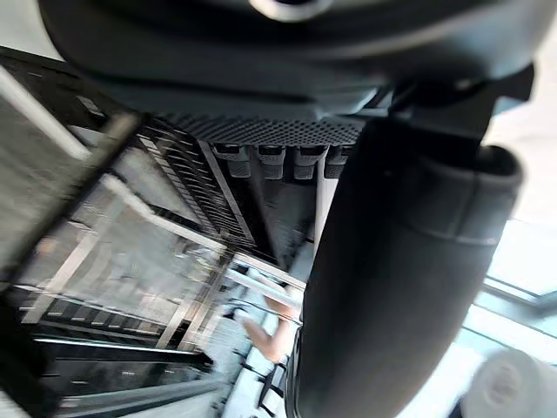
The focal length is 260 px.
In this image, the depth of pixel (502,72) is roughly 4.2 cm.
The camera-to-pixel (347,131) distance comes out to 6.8 cm.
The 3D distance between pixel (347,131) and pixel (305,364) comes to 6.4 cm.
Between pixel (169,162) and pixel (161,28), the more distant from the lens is pixel (169,162).
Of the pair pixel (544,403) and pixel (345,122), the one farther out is pixel (544,403).
